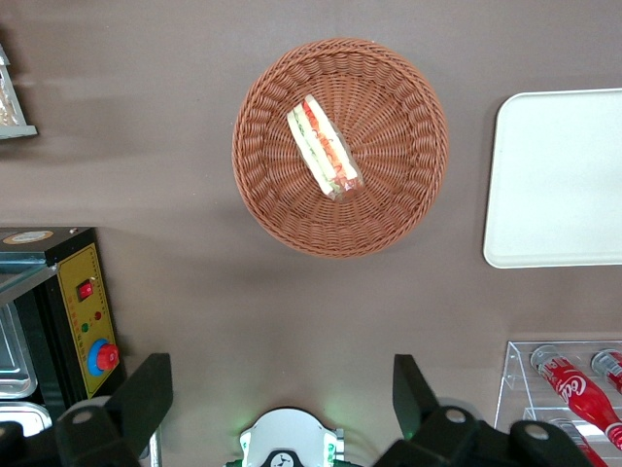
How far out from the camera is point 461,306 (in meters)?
0.64

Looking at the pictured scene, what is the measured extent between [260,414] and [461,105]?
65.0 cm

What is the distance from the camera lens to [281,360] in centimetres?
68.5

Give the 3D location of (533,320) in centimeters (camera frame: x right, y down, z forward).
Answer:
(37.7, 14.1, 64.4)

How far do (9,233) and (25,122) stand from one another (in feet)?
0.57

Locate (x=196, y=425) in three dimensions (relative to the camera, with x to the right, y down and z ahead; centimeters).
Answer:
(-23.1, 36.9, 74.0)

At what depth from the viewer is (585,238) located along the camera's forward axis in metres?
0.59

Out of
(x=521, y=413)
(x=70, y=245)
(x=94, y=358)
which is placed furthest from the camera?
(x=521, y=413)

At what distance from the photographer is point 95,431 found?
0.10m

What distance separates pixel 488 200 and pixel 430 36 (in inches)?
9.98

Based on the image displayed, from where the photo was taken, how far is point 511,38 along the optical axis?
1.668ft

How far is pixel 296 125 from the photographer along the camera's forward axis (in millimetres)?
499

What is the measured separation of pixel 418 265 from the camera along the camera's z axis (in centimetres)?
61.8

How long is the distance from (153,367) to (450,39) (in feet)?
1.81

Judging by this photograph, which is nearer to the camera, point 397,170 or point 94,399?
point 397,170

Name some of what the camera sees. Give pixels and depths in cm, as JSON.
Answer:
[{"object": "tray", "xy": [559, 175], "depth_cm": 56.3}, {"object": "sandwich", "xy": [323, 149], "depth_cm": 46.5}, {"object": "basket", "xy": [389, 208], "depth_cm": 57.0}]

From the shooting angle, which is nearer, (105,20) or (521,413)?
(105,20)

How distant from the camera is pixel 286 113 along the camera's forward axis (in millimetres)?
539
